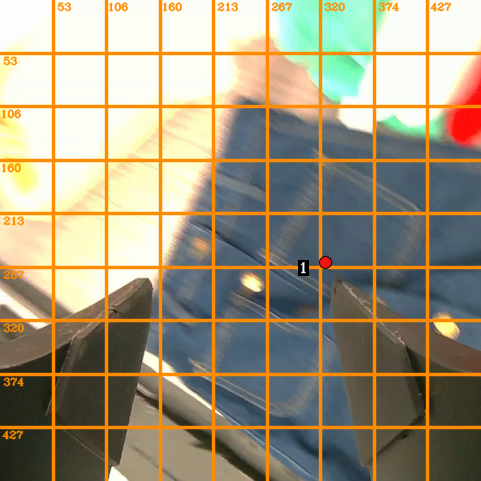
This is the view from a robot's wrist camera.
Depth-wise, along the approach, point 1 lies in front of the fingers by 17.6 centimeters.
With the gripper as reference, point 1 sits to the right.
